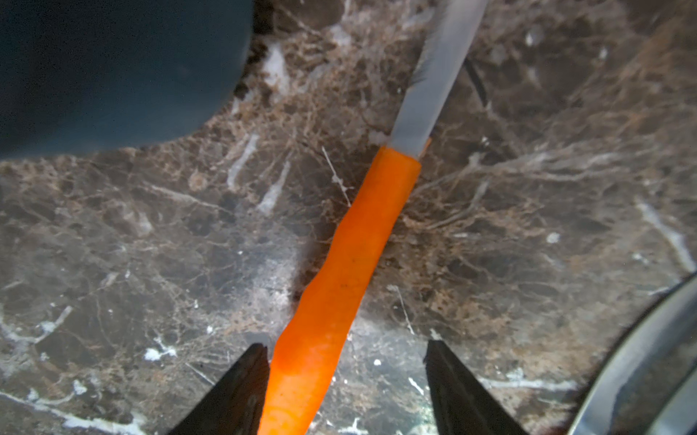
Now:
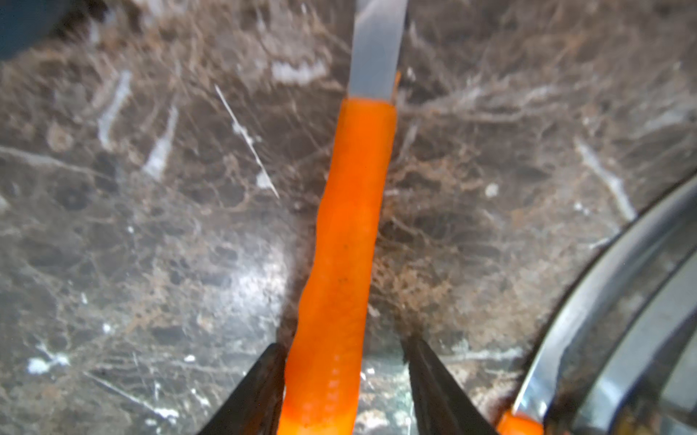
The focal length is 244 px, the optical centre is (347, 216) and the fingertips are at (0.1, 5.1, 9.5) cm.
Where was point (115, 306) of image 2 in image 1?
[219, 312]
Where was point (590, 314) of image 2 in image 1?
[647, 356]
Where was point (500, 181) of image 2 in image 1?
[561, 230]
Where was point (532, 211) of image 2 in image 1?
[591, 258]
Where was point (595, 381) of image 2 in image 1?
[652, 422]
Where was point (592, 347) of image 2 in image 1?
[650, 388]
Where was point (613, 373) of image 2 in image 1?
[671, 416]
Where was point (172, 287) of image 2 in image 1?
[266, 301]
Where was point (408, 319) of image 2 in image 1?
[467, 345]
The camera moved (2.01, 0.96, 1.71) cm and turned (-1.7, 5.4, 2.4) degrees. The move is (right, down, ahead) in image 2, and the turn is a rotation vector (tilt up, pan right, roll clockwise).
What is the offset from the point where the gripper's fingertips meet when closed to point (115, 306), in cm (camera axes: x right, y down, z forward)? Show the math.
Same point in image 1: (219, 312)
Lens distortion: small
Without the rotation = (219, 312) rotated by (1.7, -5.4, -2.4) degrees = (194, 315)
Shift in x = 194 − 115 = 79 px
Pixels from centre = 194 − 347 = -153 px
Depth = (focal length × move right − pixels from centre × move ahead) / shift = (244 × 2.01 − (-153) × 1.71) / 79 = (490.44 − (-261.63)) / 79 = 752.07 / 79 = 9.5 cm
Right of the camera ≈ -9.1 cm
Down from the camera ≈ 3.3 cm
From the fingertips = (right, down, depth) − fingertips = (-9.1, 3.3, 9.5) − (0.1, 5.1, 9.5) = (-9.2, -1.8, 0.0) cm
Between the fingers? no
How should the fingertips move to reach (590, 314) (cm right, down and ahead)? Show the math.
Same point in image 1: (647, 356)
Lens distortion: small
Without the rotation = (647, 356) rotated by (1.7, -5.4, -2.4) degrees = (596, 322)
Shift in y = 322 − 314 = 8 px, too small to triangulate
Depth ≈ 8.8 cm
Right of the camera ≈ 8.8 cm
Down from the camera ≈ 3.3 cm
From the fingertips = (right, down, depth) − fingertips = (8.8, 3.3, 8.8) − (0.1, 5.1, 9.5) = (8.7, -1.8, -0.7) cm
Between the fingers? no
